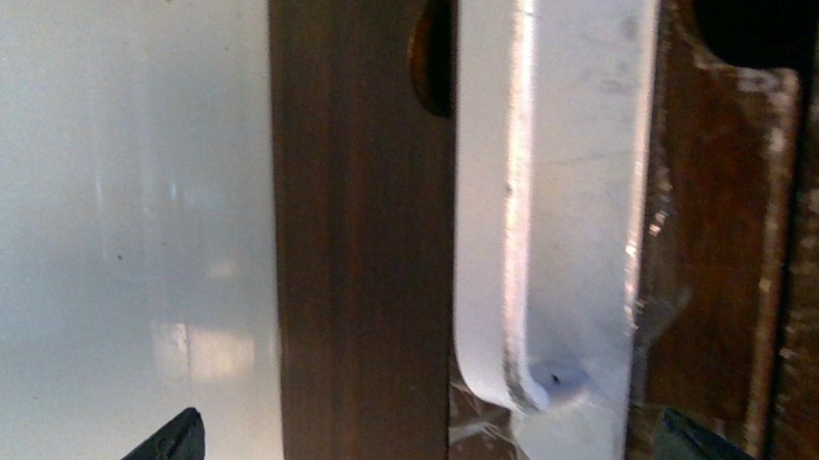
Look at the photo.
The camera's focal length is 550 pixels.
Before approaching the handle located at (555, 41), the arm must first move 1.1 inches right and 2.4 inches up.
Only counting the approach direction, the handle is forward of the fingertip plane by 1.9 inches.
